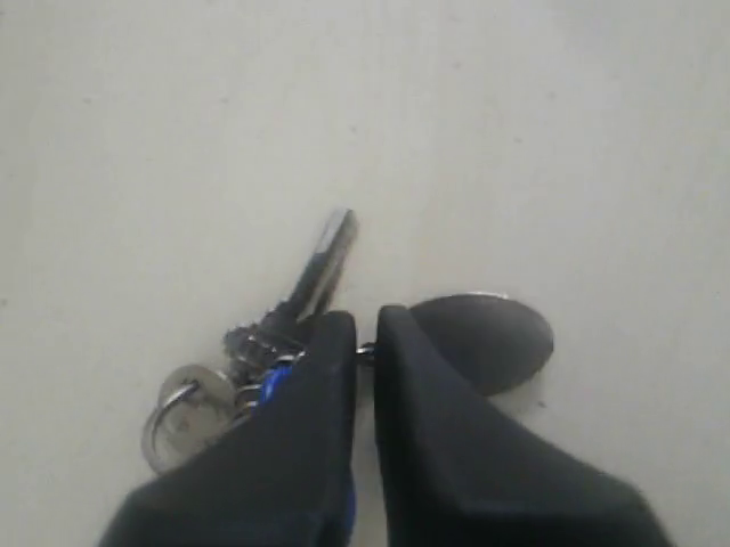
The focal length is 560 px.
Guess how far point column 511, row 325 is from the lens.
roughly 12.4 centimeters

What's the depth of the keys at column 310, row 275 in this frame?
roughly 13.3 centimeters

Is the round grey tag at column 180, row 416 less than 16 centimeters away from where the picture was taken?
yes

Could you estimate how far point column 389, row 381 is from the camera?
roughly 9.6 centimeters

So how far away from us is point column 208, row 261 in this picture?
roughly 13.8 centimeters

